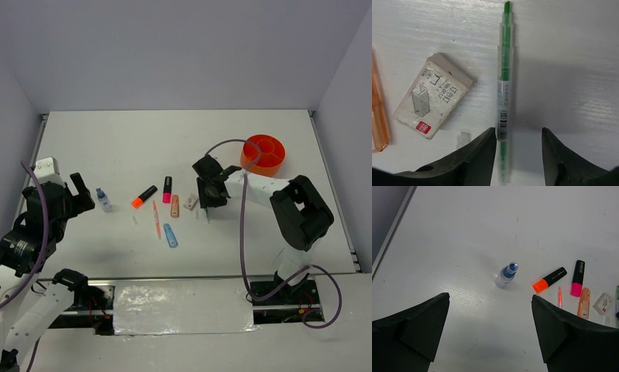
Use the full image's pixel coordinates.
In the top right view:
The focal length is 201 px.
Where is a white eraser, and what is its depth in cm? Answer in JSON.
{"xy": [434, 95], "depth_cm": 12.7}
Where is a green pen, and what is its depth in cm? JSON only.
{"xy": [504, 78], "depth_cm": 13.5}
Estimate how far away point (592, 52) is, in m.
0.125
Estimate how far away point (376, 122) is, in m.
0.147
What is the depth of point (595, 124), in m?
0.148
